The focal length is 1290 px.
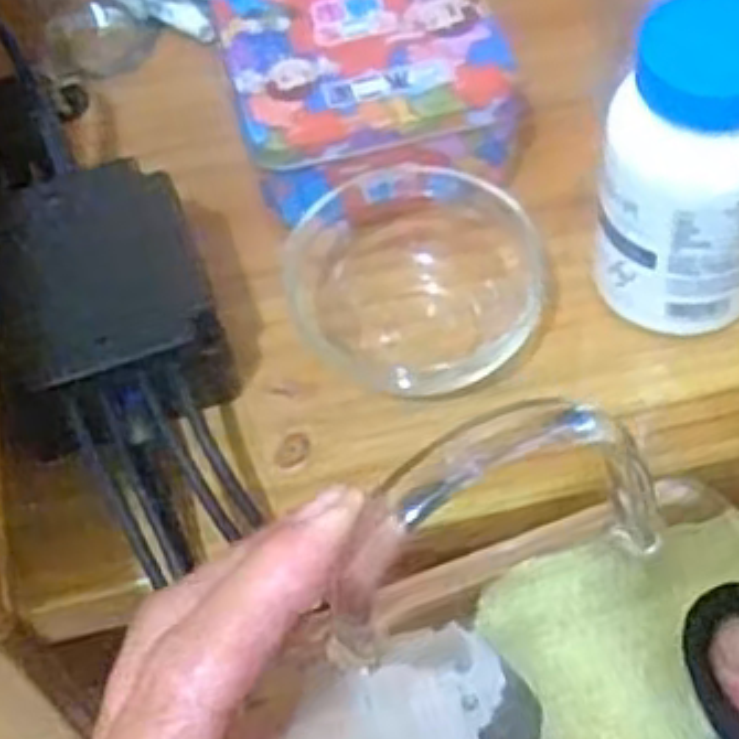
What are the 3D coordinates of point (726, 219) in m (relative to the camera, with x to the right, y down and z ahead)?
(0.114, -0.048, 0.412)

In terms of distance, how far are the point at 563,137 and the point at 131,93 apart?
0.597 feet

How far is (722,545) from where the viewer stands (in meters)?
0.26

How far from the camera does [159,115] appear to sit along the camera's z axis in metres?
0.55

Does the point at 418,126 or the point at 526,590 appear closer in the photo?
the point at 526,590

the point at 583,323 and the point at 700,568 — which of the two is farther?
the point at 583,323

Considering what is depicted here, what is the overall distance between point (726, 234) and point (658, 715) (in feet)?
0.70

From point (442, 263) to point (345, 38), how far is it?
92mm

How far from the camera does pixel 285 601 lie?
0.749 feet

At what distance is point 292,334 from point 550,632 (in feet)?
0.80

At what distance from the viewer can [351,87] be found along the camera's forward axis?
0.48 metres

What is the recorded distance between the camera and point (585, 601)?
0.837 ft

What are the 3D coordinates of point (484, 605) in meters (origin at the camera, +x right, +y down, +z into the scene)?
(0.024, 0.049, 0.264)

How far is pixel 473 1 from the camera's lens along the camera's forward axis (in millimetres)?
496

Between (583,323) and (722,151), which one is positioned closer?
(722,151)

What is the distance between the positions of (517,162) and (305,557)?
0.33m

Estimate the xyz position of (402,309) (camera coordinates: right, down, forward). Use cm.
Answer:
(1.2, -2.1, 47.3)

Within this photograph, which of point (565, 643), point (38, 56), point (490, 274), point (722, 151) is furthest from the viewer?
point (38, 56)

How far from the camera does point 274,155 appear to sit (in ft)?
1.54

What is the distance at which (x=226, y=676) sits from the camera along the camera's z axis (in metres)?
0.22

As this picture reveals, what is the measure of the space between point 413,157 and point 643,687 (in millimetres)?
276

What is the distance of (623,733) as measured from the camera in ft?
0.80

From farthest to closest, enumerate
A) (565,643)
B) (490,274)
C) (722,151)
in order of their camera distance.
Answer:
(490,274) > (722,151) > (565,643)
